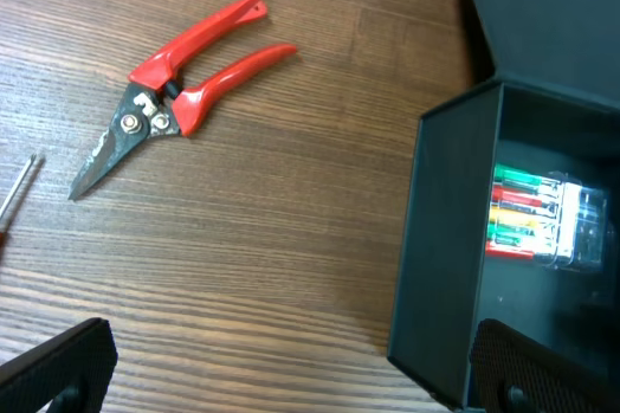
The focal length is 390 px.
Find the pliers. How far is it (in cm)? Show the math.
Position in the image: (162, 110)
Edge pixels: (139, 65), (192, 133)
Apparent span = √((192 - 139)² + (133 - 65)²) = 86 px
Physical span ≈ 5.1 cm
Depth = focal length × physical span / apparent span = 390 × 5.1 / 86 = 23.1 cm
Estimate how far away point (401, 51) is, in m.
0.286
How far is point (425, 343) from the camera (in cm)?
23.3
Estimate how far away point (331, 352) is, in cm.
26.5
